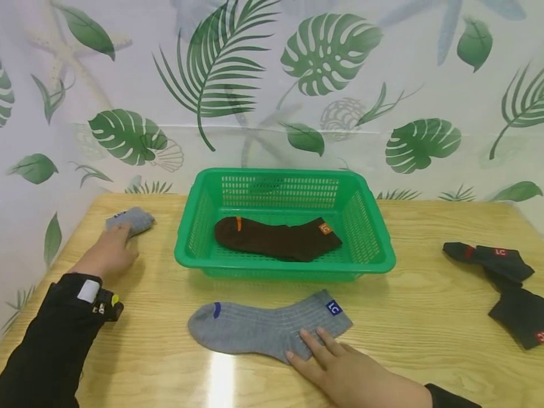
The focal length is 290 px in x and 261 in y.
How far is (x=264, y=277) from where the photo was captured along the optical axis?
554 millimetres

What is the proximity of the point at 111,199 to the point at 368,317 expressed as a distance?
616 mm

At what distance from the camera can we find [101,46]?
0.44 m

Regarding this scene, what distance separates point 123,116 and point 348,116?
422 millimetres

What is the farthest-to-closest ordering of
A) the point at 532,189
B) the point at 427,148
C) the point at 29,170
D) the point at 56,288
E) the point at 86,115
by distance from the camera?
the point at 532,189
the point at 427,148
the point at 86,115
the point at 29,170
the point at 56,288

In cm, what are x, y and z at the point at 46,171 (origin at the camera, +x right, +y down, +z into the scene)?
(-40.2, -6.5, 50.6)

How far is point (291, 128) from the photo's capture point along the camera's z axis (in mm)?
561

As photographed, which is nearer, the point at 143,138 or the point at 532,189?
the point at 143,138

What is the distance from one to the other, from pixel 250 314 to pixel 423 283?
0.33 m

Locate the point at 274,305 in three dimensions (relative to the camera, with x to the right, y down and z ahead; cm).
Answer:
(0.3, 19.2, 50.1)

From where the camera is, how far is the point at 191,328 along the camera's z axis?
462 millimetres

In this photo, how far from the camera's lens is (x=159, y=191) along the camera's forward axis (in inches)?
27.59

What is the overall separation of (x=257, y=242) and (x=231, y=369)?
252mm

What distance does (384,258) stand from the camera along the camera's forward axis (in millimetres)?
464

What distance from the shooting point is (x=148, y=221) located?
2.003ft

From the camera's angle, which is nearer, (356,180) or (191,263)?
(191,263)

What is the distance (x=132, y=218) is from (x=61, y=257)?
0.507 ft

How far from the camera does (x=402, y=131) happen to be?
1.915ft

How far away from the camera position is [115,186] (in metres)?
0.68

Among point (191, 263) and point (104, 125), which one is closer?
point (191, 263)

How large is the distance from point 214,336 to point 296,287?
168 mm

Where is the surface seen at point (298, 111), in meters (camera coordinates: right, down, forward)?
(0.048, -0.187, 0.536)

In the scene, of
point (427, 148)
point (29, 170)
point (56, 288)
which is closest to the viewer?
point (56, 288)
